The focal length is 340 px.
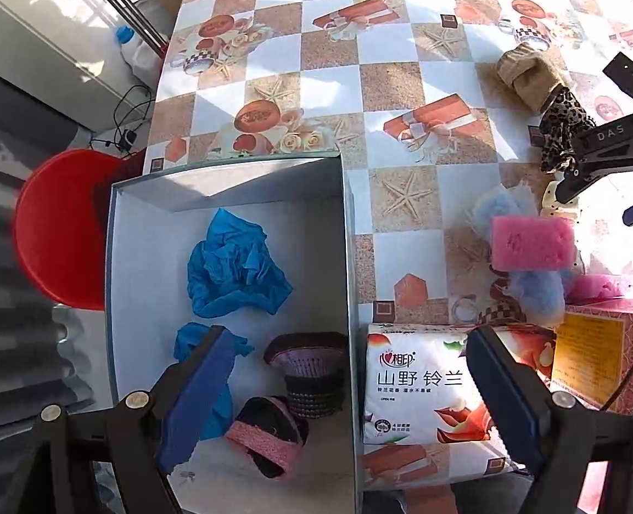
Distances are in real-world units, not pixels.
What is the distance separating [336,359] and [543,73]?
13.14 inches

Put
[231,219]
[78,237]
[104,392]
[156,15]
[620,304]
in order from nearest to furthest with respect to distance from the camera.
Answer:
[620,304]
[231,219]
[78,237]
[156,15]
[104,392]

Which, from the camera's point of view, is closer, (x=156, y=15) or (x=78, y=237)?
(x=78, y=237)

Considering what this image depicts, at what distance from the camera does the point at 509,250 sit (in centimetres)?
23.7

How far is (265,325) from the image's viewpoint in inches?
12.46

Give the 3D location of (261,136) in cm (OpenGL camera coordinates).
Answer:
(-6.1, 12.7, -34.1)

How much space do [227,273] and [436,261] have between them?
0.613 feet

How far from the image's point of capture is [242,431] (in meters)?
0.26

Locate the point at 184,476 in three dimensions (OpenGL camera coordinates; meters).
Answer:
(-0.141, -0.224, -0.274)

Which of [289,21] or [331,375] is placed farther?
[289,21]

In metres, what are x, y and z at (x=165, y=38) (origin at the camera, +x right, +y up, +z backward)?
(-0.449, 0.608, -0.743)

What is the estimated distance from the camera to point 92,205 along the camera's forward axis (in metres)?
0.58

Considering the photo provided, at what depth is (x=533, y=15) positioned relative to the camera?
0.956 ft

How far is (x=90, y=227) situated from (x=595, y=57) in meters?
0.91

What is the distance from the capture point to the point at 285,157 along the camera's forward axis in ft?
0.76

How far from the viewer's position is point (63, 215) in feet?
1.70

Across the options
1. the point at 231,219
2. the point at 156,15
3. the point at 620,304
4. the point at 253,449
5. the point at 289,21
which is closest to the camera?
the point at 620,304

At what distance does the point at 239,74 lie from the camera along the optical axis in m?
0.35

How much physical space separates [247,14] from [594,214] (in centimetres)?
49.4

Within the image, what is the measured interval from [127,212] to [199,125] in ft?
0.47

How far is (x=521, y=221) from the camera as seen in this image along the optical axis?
23.1 centimetres

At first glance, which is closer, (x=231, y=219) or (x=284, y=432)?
(x=284, y=432)

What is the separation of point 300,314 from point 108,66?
106.7cm
